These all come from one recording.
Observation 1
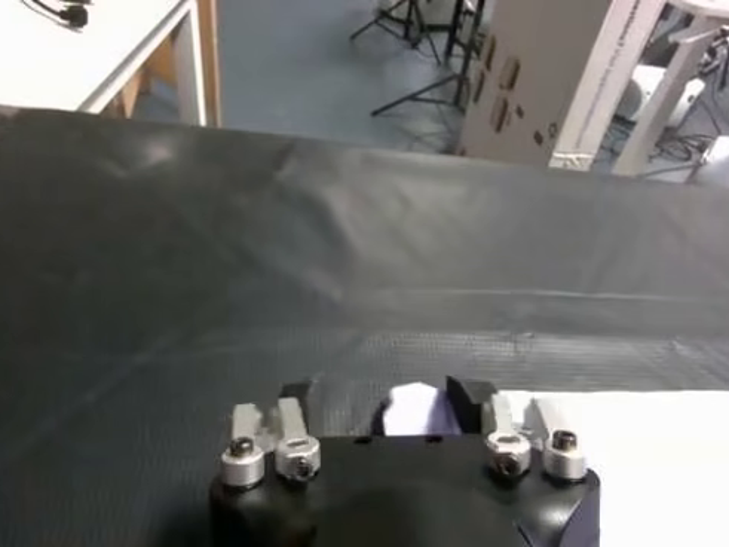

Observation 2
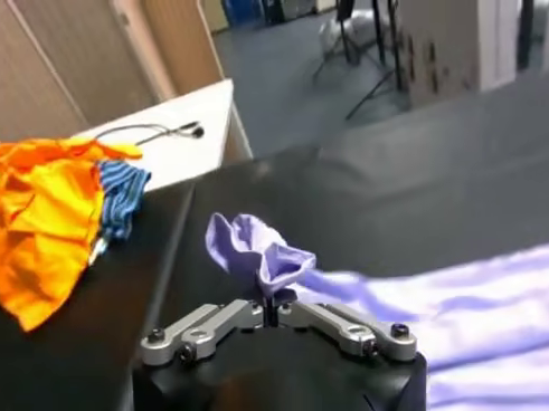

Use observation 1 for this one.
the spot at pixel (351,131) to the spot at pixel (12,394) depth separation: 188.2 centimeters
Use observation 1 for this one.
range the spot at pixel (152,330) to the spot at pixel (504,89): 146.0 centimeters
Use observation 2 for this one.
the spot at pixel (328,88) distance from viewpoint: 299.2 centimeters
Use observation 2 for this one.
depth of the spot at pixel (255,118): 298.9 centimeters
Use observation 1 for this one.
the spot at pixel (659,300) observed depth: 30.9 centimeters
